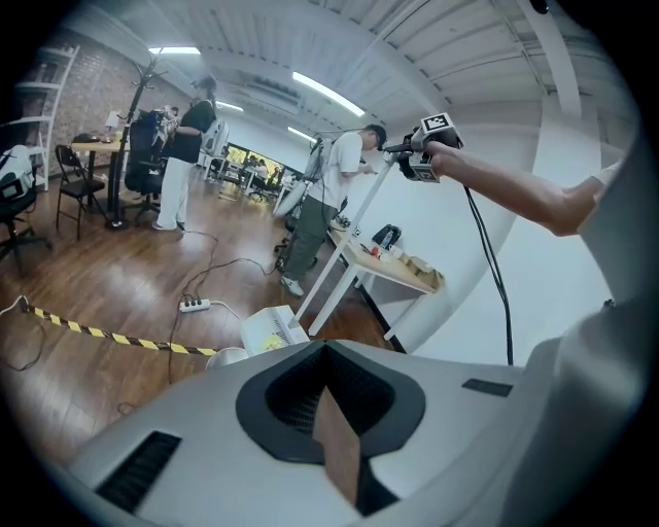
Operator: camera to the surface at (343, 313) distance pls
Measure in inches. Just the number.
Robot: 64.0
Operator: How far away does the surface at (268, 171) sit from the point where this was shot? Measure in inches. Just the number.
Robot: 161.0
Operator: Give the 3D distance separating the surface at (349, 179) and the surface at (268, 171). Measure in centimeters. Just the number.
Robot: 391.7
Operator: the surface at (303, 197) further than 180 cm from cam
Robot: no
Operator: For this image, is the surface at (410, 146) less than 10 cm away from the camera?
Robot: no
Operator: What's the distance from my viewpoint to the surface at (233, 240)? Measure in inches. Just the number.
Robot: 71.1
